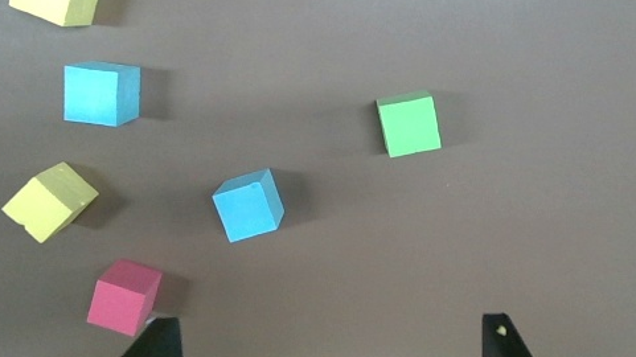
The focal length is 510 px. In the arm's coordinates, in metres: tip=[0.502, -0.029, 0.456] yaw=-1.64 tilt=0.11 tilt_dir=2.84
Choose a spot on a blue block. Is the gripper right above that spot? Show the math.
Blue block: at (247, 200)
Where the gripper would land: (363, 100)
Error right in the image ≈ -0.131 m
Error up in the image ≈ -0.105 m
Image right, in the arm's axes = (cos(yaw), sin(yaw)) = (cos(-1.64), sin(-1.64)) = (-0.069, -0.998)
Image up, in the arm's axes = (-sin(yaw), cos(yaw)) = (0.998, -0.069)
Move = error right · image right + error up · image up = -0.131 · (-0.069, -0.998) + (-0.105) · (0.998, -0.069) = (-0.096, 0.138) m
Target = tip + move = (0.502, -0.029) + (-0.096, 0.138) = (0.406, 0.109) m
Distance to move = √((-0.096)² + 0.138²) = 0.168 m
Lined up (within 0.02 m)? 0.168 ≥ 0.02, so no
